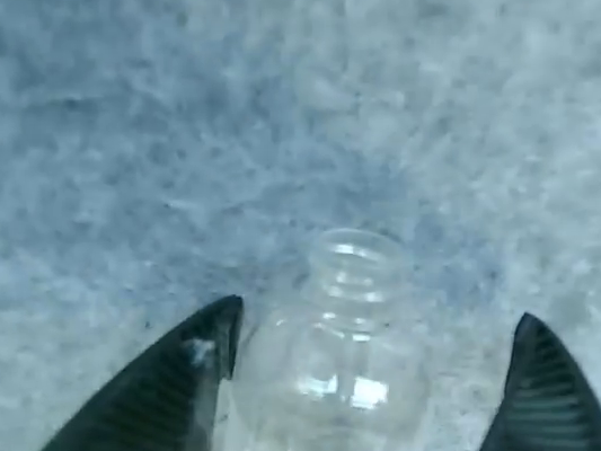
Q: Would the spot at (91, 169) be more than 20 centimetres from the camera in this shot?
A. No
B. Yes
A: A
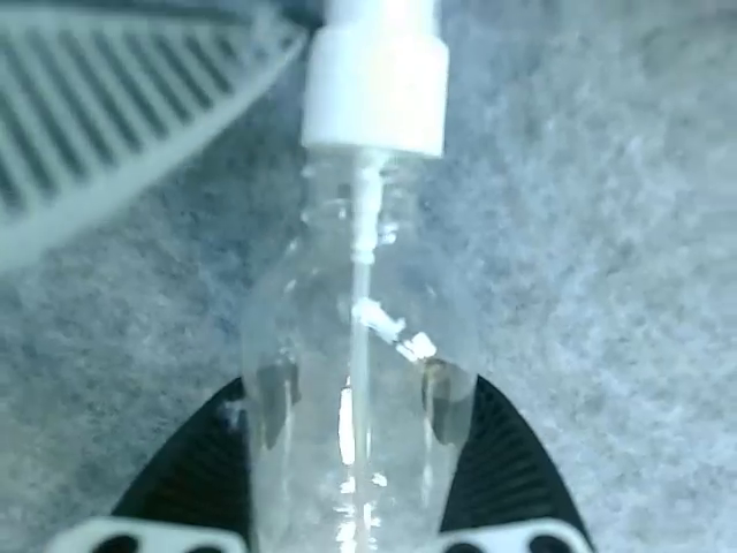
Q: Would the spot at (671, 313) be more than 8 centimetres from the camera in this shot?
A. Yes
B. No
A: A
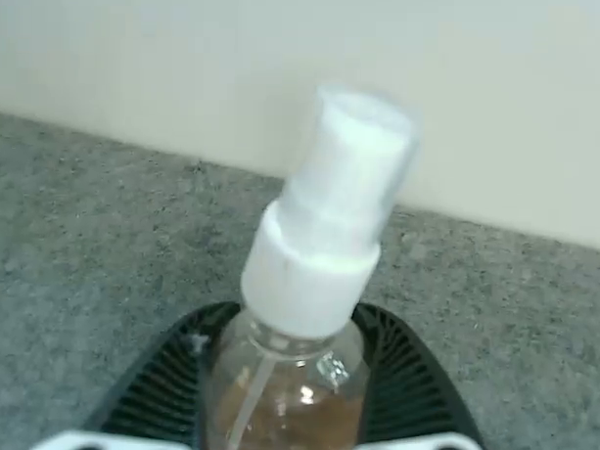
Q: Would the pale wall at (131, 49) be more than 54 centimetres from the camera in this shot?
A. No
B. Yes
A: A
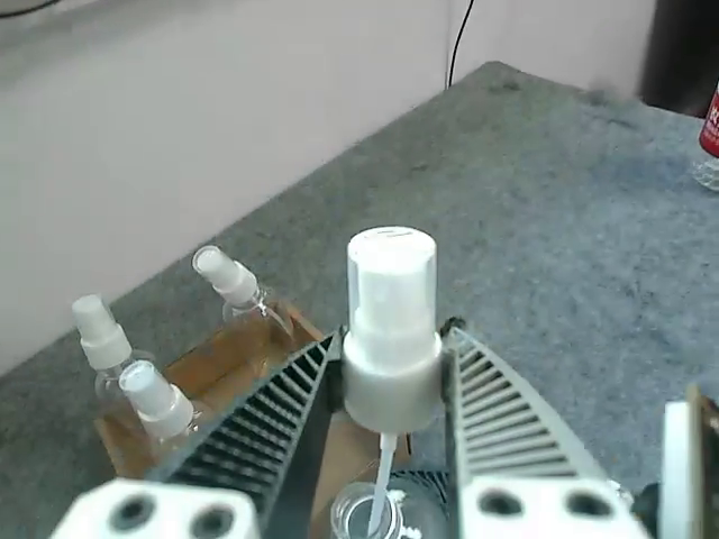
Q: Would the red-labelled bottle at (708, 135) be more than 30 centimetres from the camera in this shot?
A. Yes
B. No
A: A
